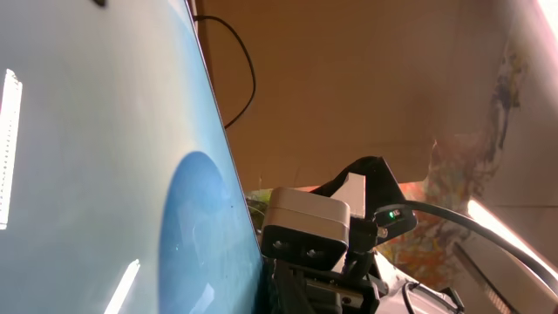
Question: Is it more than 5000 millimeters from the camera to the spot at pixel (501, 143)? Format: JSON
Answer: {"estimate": false}

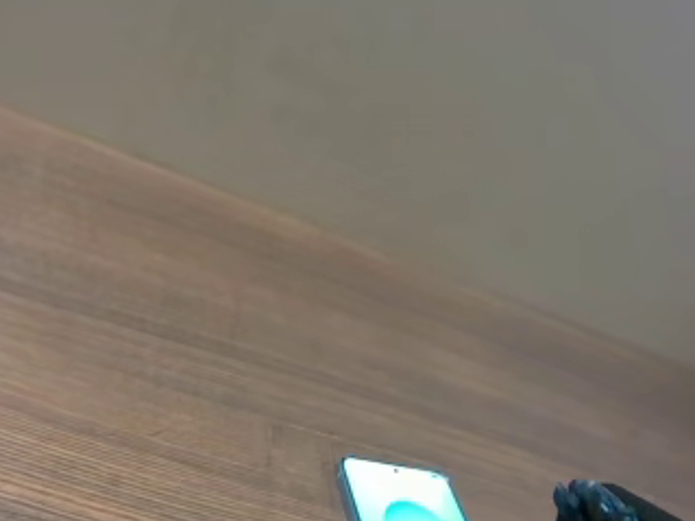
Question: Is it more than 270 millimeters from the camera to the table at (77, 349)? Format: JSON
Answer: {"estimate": true}

